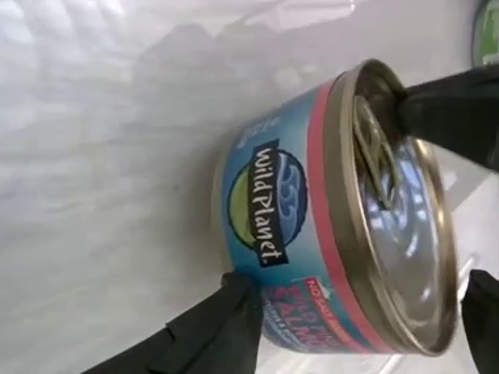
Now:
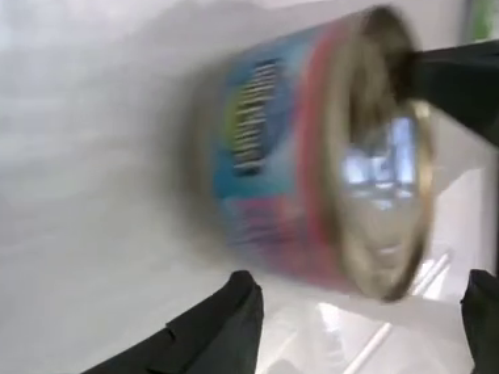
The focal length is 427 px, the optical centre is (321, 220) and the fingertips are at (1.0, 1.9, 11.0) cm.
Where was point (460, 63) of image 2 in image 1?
[448, 96]
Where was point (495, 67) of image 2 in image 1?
[484, 96]
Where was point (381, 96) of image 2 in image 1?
[380, 146]
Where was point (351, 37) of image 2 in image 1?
[345, 100]
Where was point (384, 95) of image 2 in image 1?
[381, 143]
